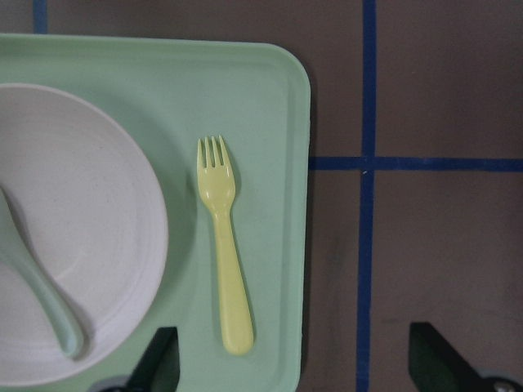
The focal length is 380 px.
Q1. Should the jaws be shifted right to match up with the plate seen at 80,185?
A1. no

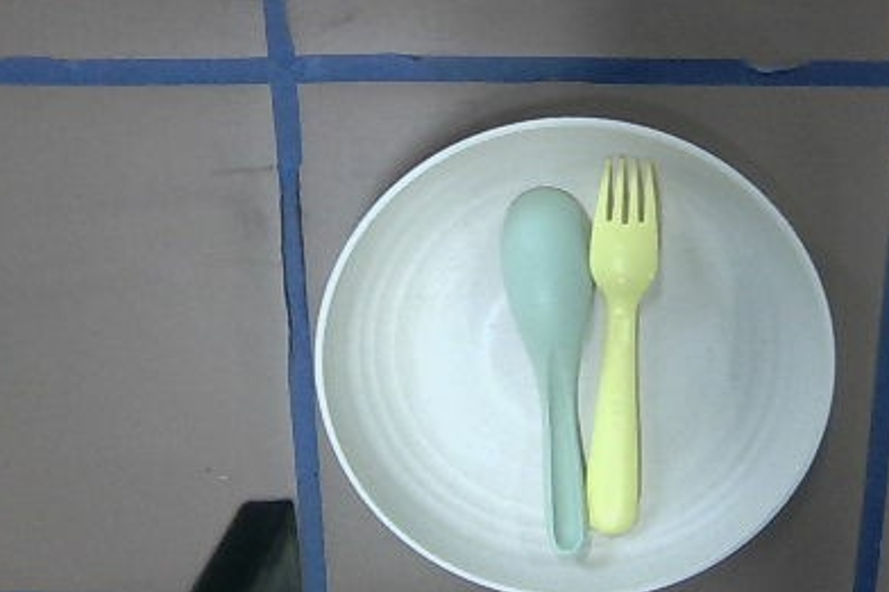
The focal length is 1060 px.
Q2. Should the jaws be shifted right to match up with the plate seen at 422,375?
A2. no

